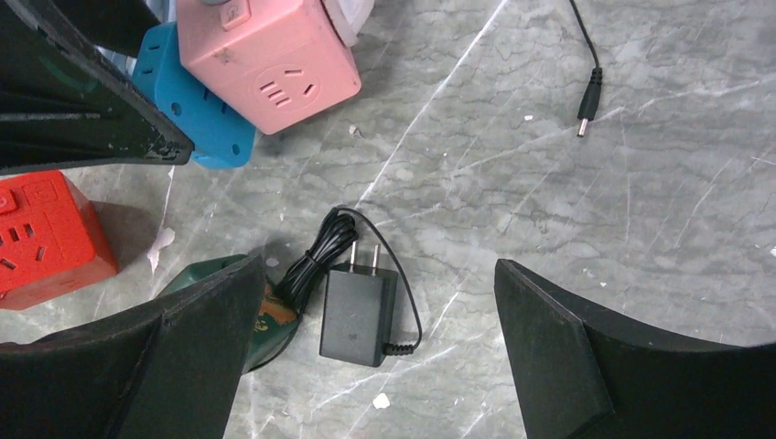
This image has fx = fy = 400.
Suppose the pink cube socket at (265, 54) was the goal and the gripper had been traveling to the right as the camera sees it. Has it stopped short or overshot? Overshot.
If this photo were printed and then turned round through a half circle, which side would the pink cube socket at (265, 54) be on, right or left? Right.
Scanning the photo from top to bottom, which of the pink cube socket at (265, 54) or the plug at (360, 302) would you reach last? The plug.
